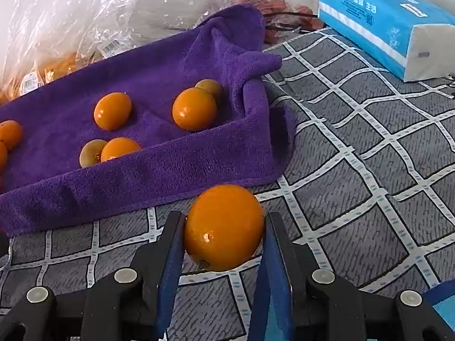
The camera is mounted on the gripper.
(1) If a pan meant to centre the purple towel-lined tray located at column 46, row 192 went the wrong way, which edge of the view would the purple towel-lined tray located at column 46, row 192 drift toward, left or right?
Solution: left
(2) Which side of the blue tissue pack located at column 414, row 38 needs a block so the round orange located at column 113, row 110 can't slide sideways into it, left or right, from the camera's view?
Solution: left
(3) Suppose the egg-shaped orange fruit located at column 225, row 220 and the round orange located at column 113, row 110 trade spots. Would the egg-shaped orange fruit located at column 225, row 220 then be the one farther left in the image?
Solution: yes
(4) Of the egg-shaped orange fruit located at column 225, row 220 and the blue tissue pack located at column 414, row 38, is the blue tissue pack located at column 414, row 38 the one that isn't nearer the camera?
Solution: yes
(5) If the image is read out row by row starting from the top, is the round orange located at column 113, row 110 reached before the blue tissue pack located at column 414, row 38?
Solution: no
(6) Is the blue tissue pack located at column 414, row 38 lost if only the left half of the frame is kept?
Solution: yes
